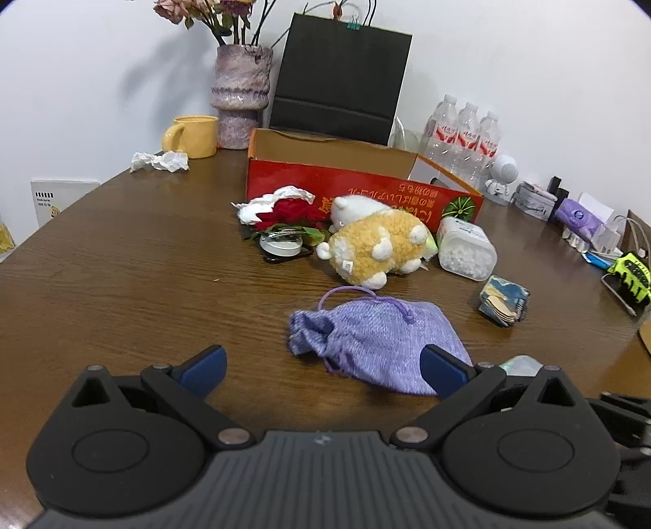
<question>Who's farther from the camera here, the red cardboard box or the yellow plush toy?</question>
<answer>Of the red cardboard box and the yellow plush toy, the one sitting further away is the red cardboard box.</answer>
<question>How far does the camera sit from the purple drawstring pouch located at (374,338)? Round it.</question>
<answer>The distance between the camera and the purple drawstring pouch located at (374,338) comes out to 8 inches.</answer>
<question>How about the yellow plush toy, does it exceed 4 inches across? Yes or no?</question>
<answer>No.</answer>
